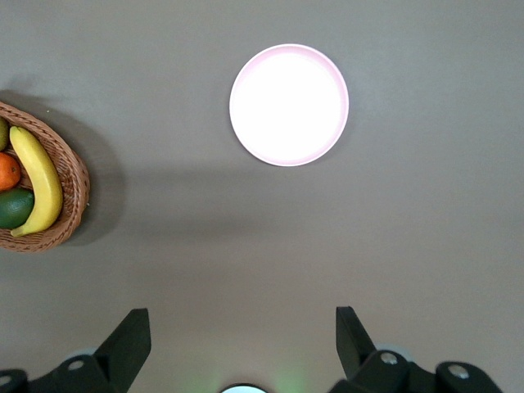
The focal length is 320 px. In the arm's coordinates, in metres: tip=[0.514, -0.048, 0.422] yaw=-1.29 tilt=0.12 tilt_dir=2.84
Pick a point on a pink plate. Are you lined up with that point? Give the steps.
Pink plate: at (289, 105)
Going straight down, the gripper lands at: (270, 181)
Error right in the image ≈ 0.034 m
Error up in the image ≈ 0.133 m
Image right, in the arm's axes = (cos(yaw), sin(yaw)) = (cos(-1.29), sin(-1.29)) = (0.277, -0.961)
Image up, in the arm's axes = (-sin(yaw), cos(yaw)) = (0.961, 0.277)
Move = error right × image right + error up × image up = 0.034 × (0.277, -0.961) + 0.133 × (0.961, 0.277) = (0.137, 0.004) m
Target = tip + move = (0.514, -0.048) + (0.137, 0.004) = (0.651, -0.044) m
Distance to move = √(0.137² + 0.004²) = 0.137 m
Lined up (within 0.02 m)? 0.137 ≥ 0.02, so no
